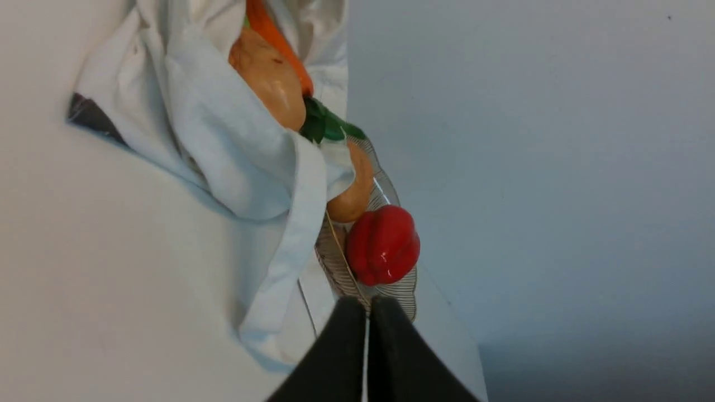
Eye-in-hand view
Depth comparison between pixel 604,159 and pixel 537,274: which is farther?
pixel 537,274

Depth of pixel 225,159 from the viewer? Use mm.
323

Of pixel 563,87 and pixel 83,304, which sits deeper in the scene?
pixel 563,87

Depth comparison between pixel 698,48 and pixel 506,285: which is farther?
pixel 506,285

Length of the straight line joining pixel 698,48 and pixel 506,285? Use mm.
462

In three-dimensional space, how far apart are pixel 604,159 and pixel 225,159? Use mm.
532

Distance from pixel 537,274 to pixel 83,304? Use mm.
744

